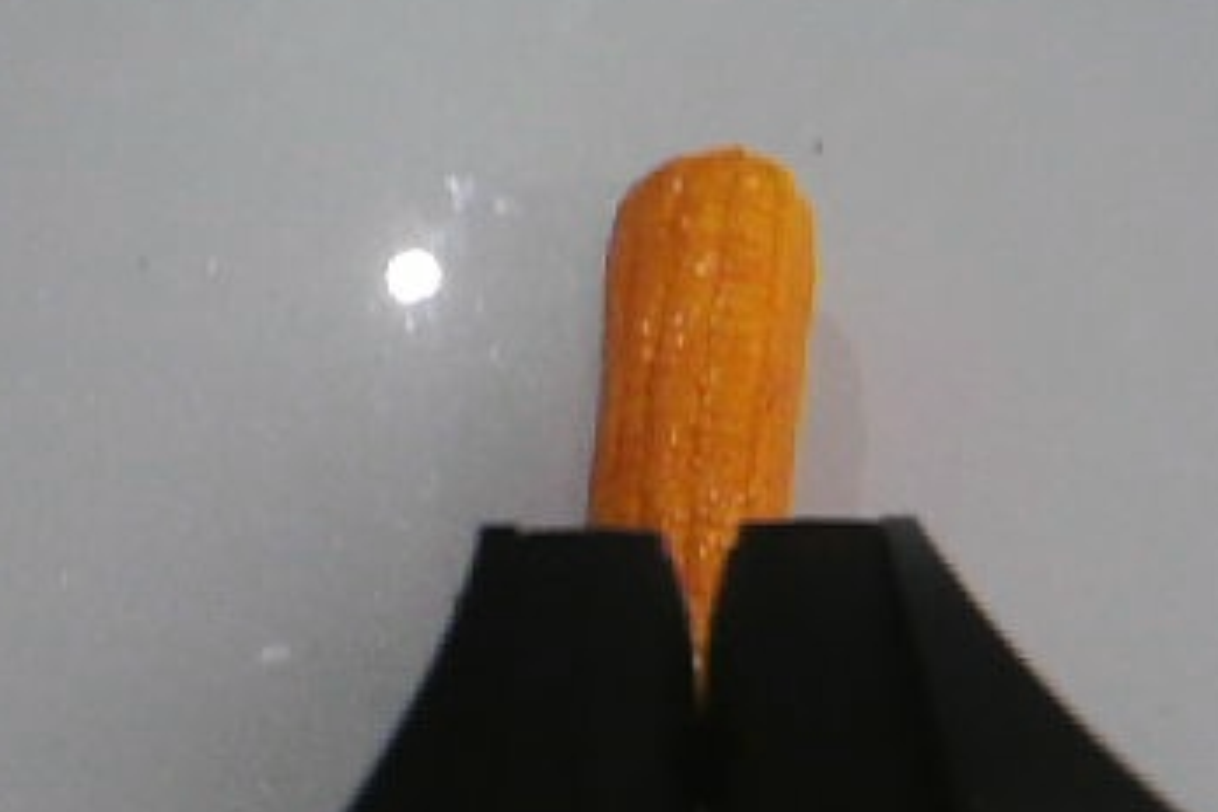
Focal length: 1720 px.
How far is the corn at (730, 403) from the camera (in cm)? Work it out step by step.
Actual size ≈ 3.9 cm
Edges: (605, 394), (800, 408)
Size in the image = √((800 − 605)² + (408 − 394)²) = 196 px
Depth = focal length × actual size ÷ size in the image = 1720 × 3.9 ÷ 196 = 34.2 cm
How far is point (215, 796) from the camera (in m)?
0.337
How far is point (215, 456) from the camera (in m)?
0.377
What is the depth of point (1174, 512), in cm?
35.7
